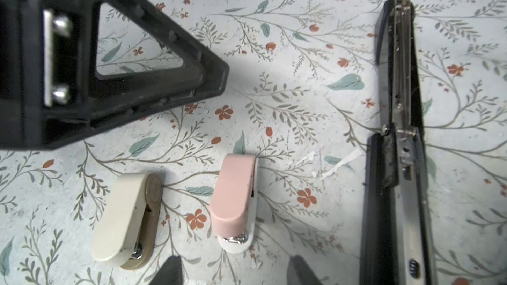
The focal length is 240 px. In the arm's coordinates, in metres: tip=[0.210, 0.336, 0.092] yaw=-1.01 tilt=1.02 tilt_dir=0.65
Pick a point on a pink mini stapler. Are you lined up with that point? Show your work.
Pink mini stapler: at (235, 199)
Where the gripper would land, going straight down: (249, 276)
Error right in the picture ≈ -0.003 m
Error up in the picture ≈ 0.038 m
Picture right, in the arm's axes = (cos(yaw), sin(yaw)) = (cos(-1.01), sin(-1.01)) = (0.532, -0.847)
Picture up, in the arm's axes = (-sin(yaw), cos(yaw)) = (0.847, 0.532)
Move = error right × picture right + error up × picture up = -0.003 × (0.532, -0.847) + 0.038 × (0.847, 0.532) = (0.031, 0.023) m
New position = tip + move = (0.210, 0.336) + (0.031, 0.023) = (0.241, 0.359) m
Distance to move = √(0.031² + 0.023²) = 0.039 m
Lined up (within 0.02 m)? 0.039 ≥ 0.02, so no
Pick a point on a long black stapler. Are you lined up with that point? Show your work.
Long black stapler: at (398, 155)
Where the gripper would land, going straight down: (249, 276)
Error right in the picture ≈ 0.107 m
Error up in the picture ≈ 0.065 m
Picture right, in the arm's axes = (cos(yaw), sin(yaw)) = (cos(-1.01), sin(-1.01)) = (0.532, -0.847)
Picture up, in the arm's axes = (-sin(yaw), cos(yaw)) = (0.847, 0.532)
Move = error right × picture right + error up × picture up = 0.107 × (0.532, -0.847) + 0.065 × (0.847, 0.532) = (0.112, -0.056) m
New position = tip + move = (0.210, 0.336) + (0.112, -0.056) = (0.322, 0.280) m
Distance to move = √(0.112² + (-0.056)²) = 0.125 m
Lined up (within 0.02 m)? 0.125 ≥ 0.02, so no
